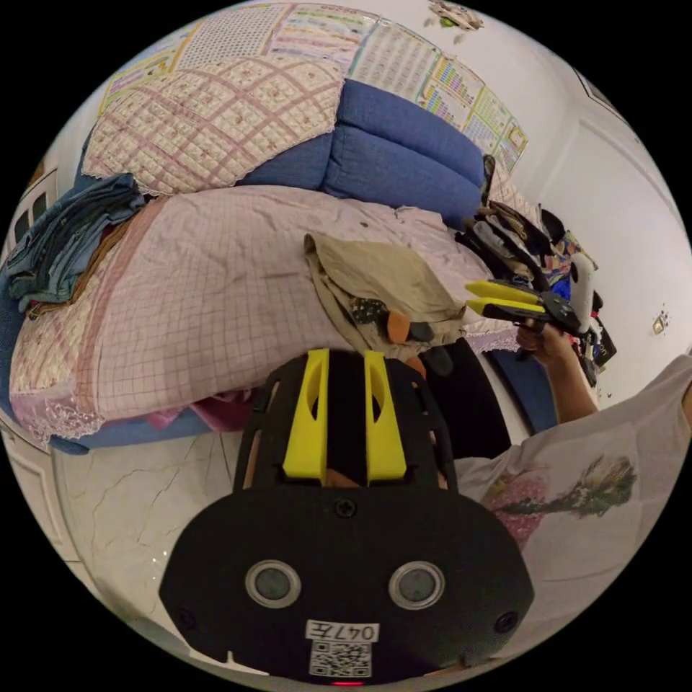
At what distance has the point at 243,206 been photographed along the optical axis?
0.517 m

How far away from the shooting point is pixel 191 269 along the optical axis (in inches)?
12.70

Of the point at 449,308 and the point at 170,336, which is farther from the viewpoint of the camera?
the point at 449,308

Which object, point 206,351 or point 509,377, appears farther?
point 509,377

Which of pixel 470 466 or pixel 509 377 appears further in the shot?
pixel 509 377

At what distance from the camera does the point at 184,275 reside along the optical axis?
1.018 ft

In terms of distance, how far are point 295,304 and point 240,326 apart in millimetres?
106

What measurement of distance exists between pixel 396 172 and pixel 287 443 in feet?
3.808

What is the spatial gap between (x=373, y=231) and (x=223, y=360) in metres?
0.654

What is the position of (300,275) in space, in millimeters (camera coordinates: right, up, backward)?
(-102, 155, -397)

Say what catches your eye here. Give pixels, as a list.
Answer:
- shorts (382, 277)

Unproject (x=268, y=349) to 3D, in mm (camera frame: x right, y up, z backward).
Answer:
(-127, 2, -300)

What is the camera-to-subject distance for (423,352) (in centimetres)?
39.3

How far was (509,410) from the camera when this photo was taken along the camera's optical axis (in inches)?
51.06

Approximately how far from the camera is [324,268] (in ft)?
1.332

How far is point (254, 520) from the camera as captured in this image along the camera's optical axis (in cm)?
4.1

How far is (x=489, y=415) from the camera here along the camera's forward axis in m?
0.373

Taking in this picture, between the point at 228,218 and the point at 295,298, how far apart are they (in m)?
0.408
